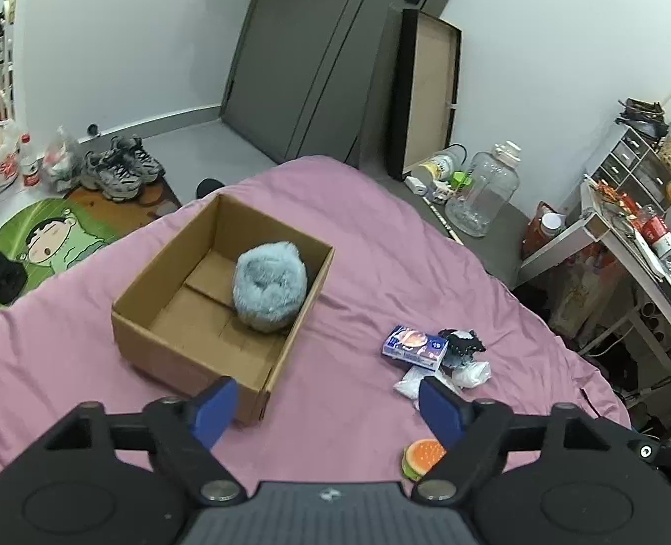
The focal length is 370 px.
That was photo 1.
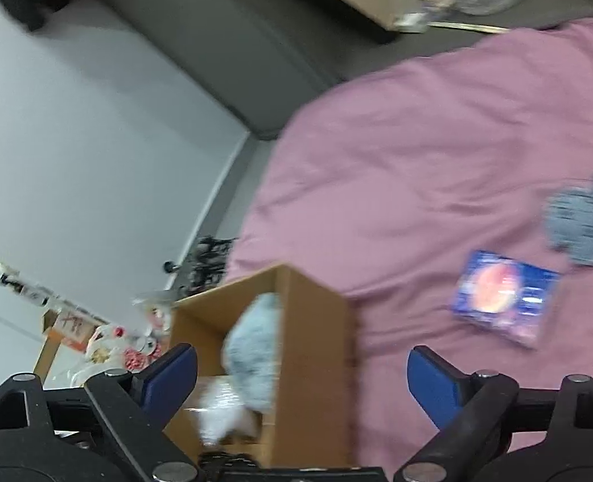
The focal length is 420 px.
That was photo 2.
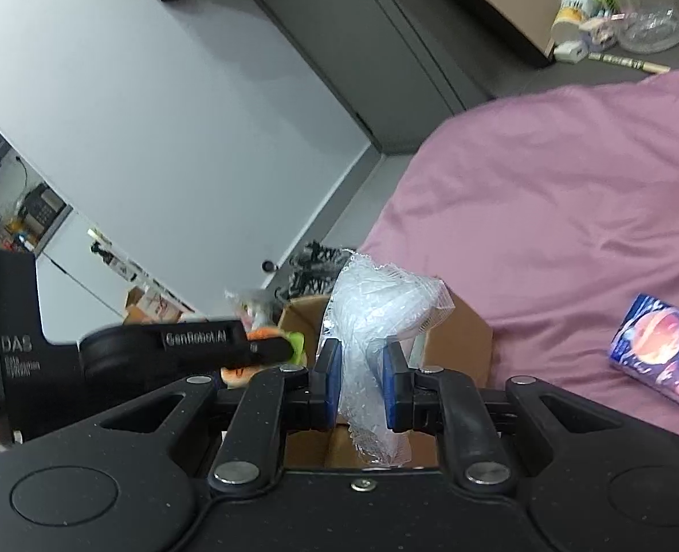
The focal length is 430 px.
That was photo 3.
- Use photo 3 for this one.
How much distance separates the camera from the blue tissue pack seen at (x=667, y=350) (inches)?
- 7.9 in
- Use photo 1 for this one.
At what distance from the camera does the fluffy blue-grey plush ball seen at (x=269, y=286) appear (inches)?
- 14.9 in
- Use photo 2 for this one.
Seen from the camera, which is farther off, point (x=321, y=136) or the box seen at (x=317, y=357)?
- point (x=321, y=136)
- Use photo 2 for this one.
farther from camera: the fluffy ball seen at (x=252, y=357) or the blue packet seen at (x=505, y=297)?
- the fluffy ball
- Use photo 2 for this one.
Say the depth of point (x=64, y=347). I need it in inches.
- 84.2 in
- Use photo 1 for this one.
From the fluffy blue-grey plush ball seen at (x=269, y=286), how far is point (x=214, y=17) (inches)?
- 53.8 in
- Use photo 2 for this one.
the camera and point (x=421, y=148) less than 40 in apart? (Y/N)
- Y
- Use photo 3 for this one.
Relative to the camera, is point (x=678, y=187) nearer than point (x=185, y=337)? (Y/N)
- N
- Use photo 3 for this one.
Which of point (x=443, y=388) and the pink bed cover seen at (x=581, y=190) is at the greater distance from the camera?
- the pink bed cover seen at (x=581, y=190)
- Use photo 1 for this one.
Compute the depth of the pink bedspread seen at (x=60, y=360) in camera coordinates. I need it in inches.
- 11.8 in
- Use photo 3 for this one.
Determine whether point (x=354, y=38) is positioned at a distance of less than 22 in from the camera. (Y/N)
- N
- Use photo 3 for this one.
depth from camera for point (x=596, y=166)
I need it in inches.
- 13.3 in
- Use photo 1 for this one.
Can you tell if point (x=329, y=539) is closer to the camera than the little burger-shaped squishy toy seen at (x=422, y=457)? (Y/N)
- Y
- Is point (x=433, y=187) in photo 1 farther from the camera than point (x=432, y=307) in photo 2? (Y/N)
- Y
